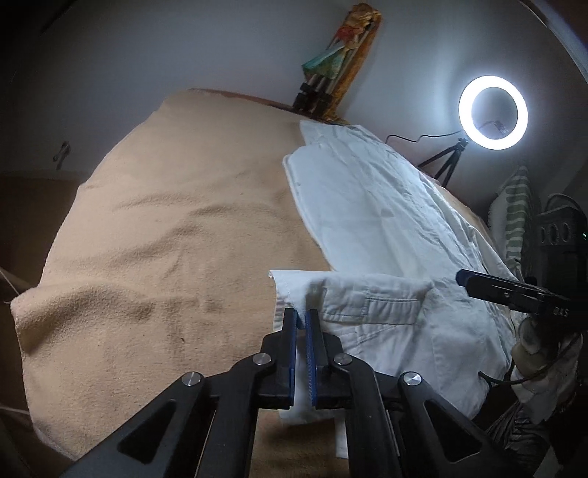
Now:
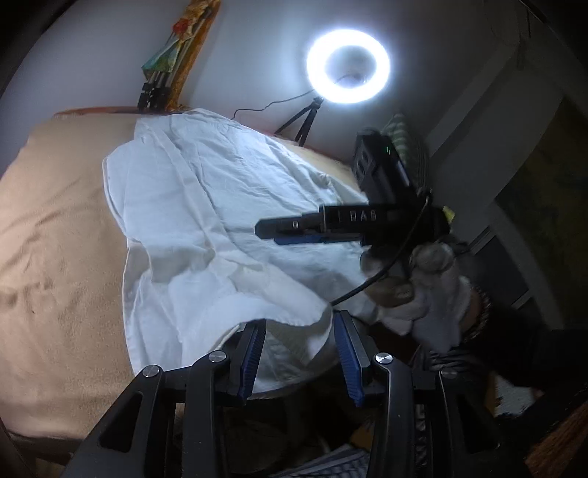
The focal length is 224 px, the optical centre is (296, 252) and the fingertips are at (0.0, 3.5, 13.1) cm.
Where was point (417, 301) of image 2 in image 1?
[546, 379]
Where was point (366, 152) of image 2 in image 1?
[569, 229]
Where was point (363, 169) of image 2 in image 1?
[554, 240]
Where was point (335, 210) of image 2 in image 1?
[547, 301]
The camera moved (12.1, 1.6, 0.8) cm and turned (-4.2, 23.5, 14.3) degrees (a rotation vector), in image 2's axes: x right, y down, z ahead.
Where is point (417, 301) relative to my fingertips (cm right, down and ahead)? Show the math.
Same point in image 1: (546, 379)
Lens distortion: too large to triangulate
Estimated depth ≈ 18.7 cm
Right of the camera ≈ 11.5 cm
Down from the camera ≈ 4.7 cm
Offset = (right, down, depth) - fingertips = (11.5, 4.7, 18.7) - (0.0, 3.5, 13.1) = (11.5, 1.2, 5.6) cm
Between the fingers? no
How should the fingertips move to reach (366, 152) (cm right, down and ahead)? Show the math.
Same point in image 1: (569, 229)
Lens distortion: too large to triangulate
Estimated depth ≈ 18.7 cm
Right of the camera ≈ 6.6 cm
Down from the camera ≈ -9.3 cm
Offset = (right, down, depth) - fingertips = (6.6, -9.3, 18.7) - (0.0, 3.5, 13.1) = (6.6, -12.8, 5.6) cm
Between the fingers? no
